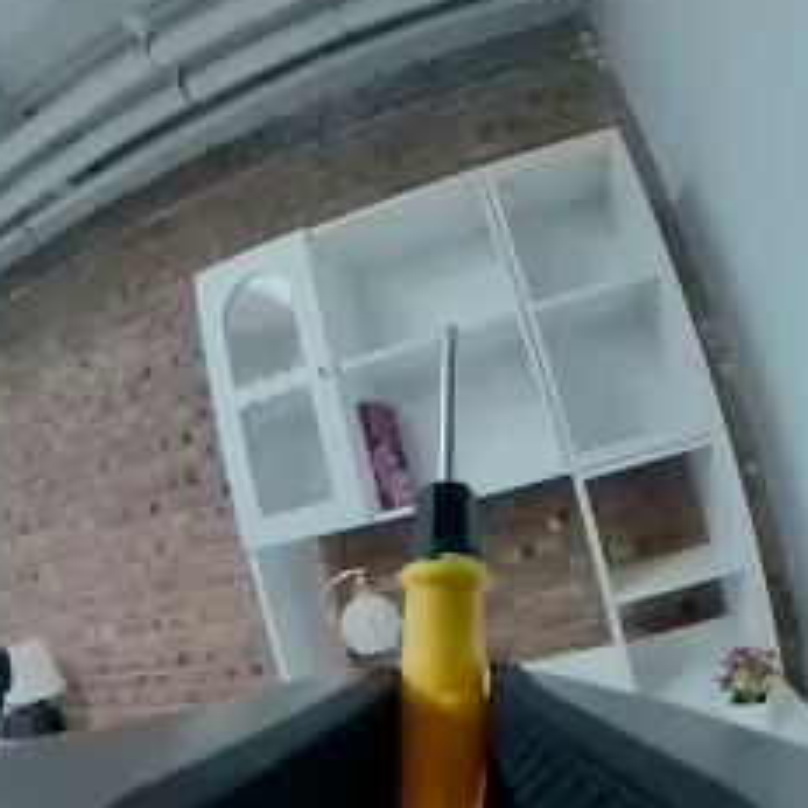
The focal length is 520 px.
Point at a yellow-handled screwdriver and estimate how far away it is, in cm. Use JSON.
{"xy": [442, 788], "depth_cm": 9.8}
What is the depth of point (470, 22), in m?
1.42
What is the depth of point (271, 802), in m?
0.07
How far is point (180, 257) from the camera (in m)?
1.58
